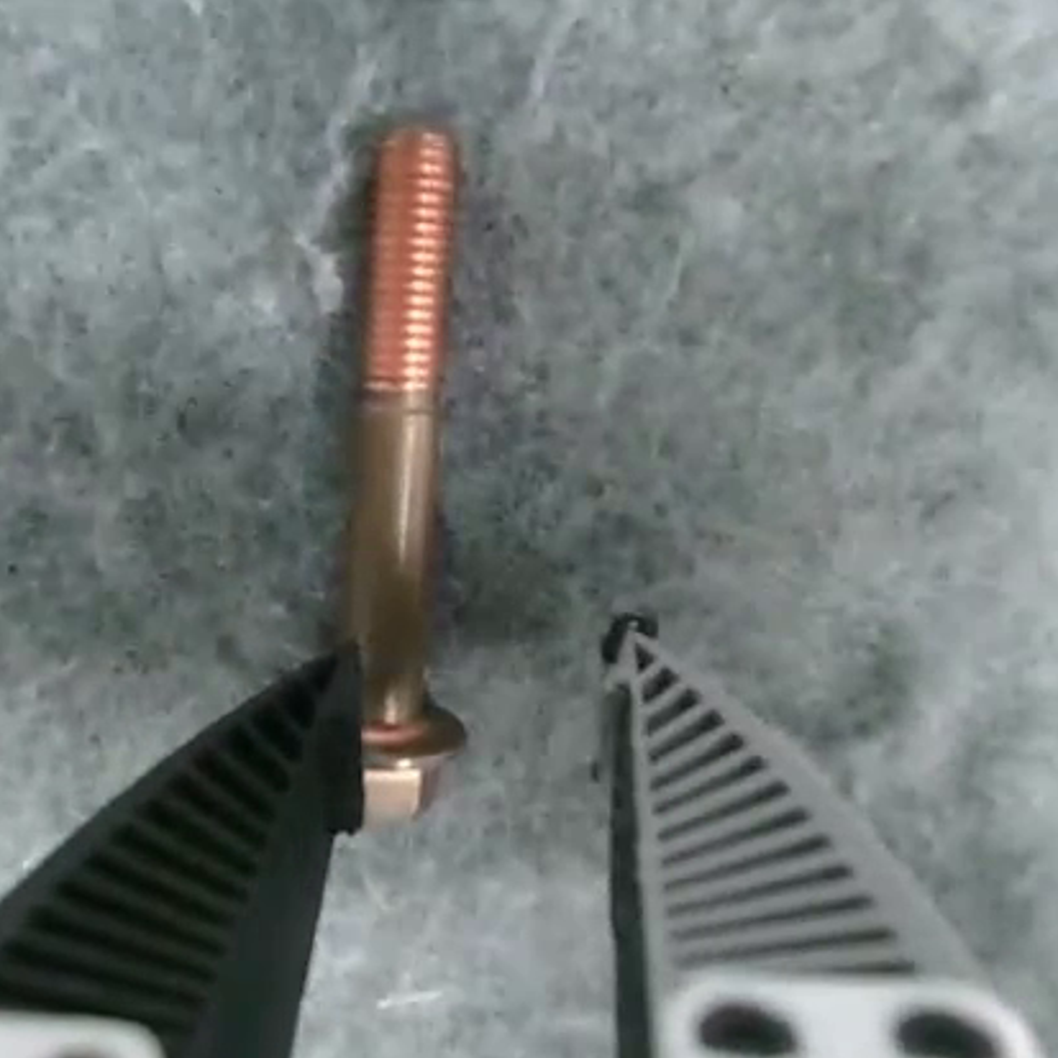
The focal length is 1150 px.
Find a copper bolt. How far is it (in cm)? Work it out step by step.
Position in the image: (398, 459)
Endpoints: (398, 129), (404, 816)
Span in pixels = √((404 - 398)² + (816 - 129)²) = 687 px
Physical span ≈ 7.2 cm
Distance from the camera = focal length · physical span / span in pixels = 1150 · 7.2 / 687 = 12.1 cm
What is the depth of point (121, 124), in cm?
12.2
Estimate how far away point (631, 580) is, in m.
0.132
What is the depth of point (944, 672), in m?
0.135
